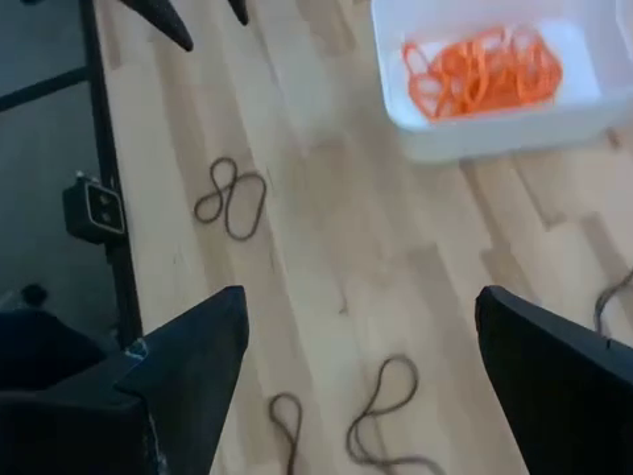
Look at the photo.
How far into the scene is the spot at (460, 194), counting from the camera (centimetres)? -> Its depth is about 36.8 centimetres.
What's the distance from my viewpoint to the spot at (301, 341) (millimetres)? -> That's 364 millimetres.
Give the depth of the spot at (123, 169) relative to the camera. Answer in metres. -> 0.448 metres or so.
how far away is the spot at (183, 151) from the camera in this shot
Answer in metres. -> Maybe 0.439 metres.
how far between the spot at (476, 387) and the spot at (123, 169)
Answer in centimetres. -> It's about 39.2 centimetres.
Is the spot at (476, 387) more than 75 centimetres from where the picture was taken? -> No.
